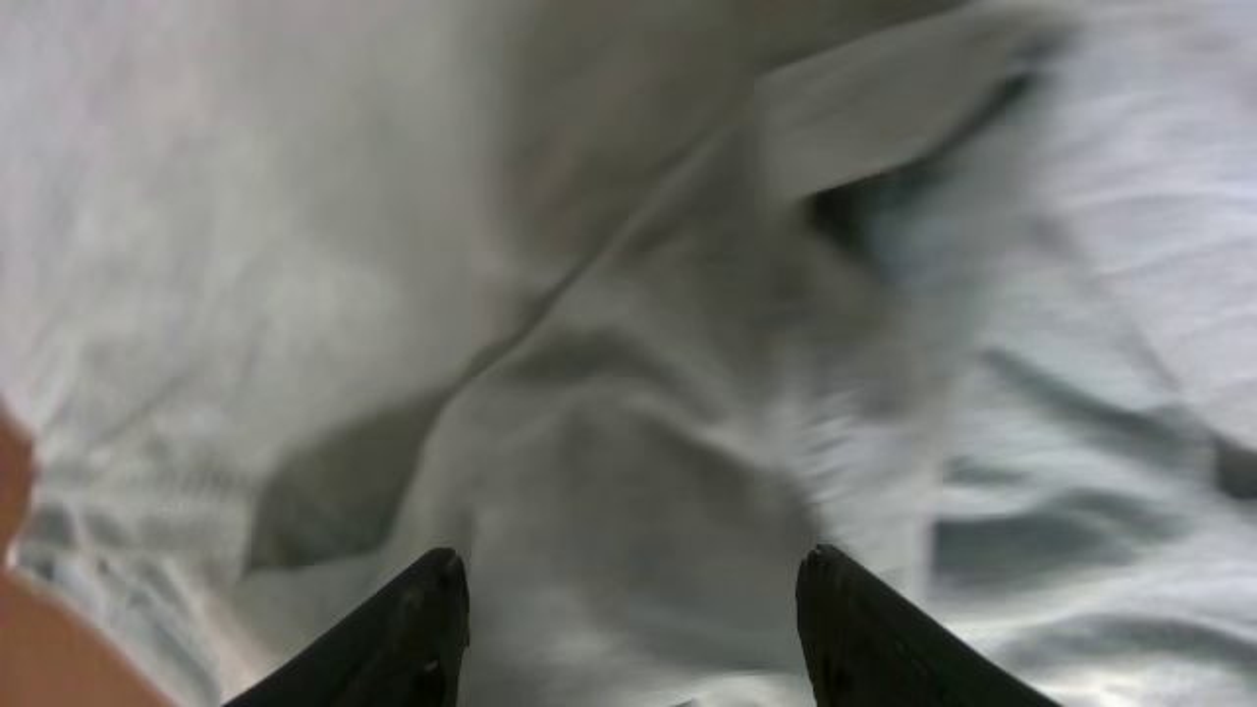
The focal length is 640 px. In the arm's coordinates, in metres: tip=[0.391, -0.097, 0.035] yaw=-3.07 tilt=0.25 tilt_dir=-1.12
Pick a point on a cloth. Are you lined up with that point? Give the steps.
Cloth: pixel (435, 301)
Where the gripper would land: (649, 465)
Error right in the picture ≈ -0.047 m
Error up in the picture ≈ 0.034 m
Picture right, in the arm's axes = (cos(yaw), sin(yaw)) = (cos(-3.07), sin(-3.07)) = (-0.997, -0.072)
Picture up, in the arm's axes = (-sin(yaw), cos(yaw)) = (0.072, -0.997)
Move = error right × picture right + error up × picture up = -0.047 × (-0.997, -0.072) + 0.034 × (0.072, -0.997) = (0.049, -0.031) m
Target = tip + move = (0.391, -0.097) + (0.049, -0.031) = (0.440, -0.128) m
Length of the move = √(0.049² + (-0.031)²) = 0.058 m
Lined up (within 0.02 m)? 0.058 ≥ 0.02, so no
